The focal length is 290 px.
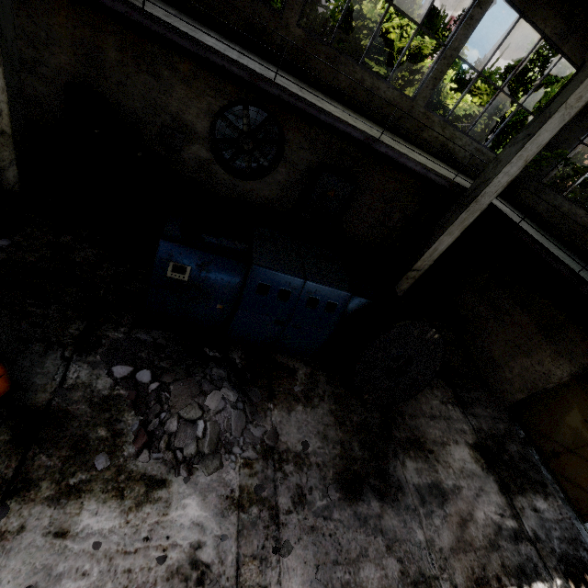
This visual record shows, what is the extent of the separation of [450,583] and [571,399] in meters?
5.85

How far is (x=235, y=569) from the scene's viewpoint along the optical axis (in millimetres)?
3691

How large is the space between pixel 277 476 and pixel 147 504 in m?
1.85

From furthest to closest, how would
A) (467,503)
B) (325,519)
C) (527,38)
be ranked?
(527,38) → (467,503) → (325,519)

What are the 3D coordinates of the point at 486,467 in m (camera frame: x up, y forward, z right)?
(-4.00, 6.79, 4.44)

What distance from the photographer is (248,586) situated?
3.63 metres

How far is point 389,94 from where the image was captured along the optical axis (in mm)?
8164

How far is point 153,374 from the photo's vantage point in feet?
15.6

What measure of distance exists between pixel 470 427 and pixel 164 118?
11.5 m

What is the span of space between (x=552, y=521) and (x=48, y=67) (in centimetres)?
1567

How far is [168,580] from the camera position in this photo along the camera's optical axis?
338 cm

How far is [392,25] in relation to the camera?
479 inches

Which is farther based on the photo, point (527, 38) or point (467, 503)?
point (527, 38)

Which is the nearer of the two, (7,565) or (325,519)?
(7,565)

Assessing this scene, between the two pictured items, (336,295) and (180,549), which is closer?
(180,549)

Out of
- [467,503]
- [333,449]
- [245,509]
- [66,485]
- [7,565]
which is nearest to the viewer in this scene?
[7,565]

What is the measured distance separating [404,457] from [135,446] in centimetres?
498

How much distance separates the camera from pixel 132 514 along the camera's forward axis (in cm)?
362

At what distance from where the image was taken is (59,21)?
653 cm

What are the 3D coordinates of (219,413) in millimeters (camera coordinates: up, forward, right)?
(-1886, 4625, -1178)

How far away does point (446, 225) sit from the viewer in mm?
7988

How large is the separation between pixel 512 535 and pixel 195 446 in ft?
21.3

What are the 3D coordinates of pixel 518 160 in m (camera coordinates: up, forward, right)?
(3.07, 6.75, 5.15)
